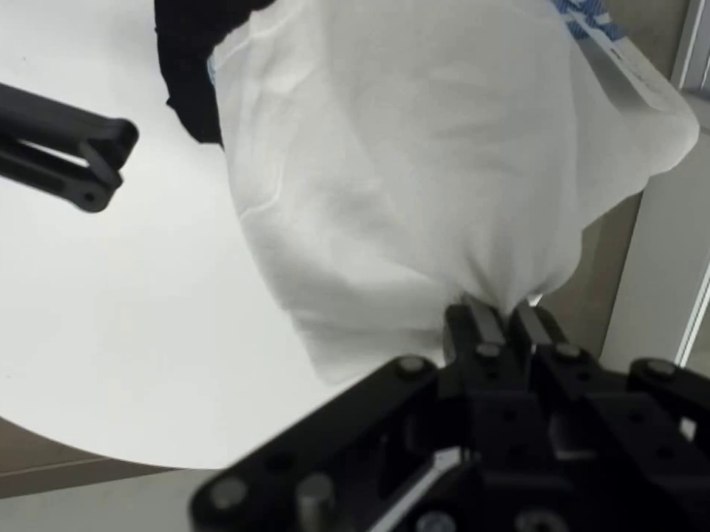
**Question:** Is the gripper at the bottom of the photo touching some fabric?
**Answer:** Yes, its jaws are pinching a bunched-up part of the fabric.

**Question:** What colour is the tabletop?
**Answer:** The tabletop is white.

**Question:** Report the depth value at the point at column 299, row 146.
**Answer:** About 7.1in

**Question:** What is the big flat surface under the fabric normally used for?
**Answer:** It's a table, normally used for putting things on while working or eating.

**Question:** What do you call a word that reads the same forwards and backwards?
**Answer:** A palindrome

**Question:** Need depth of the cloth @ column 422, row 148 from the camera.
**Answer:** About 6.6in

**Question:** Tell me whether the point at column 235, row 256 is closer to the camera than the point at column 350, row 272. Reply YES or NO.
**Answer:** NO

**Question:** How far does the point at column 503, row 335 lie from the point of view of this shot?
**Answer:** About 5.5in

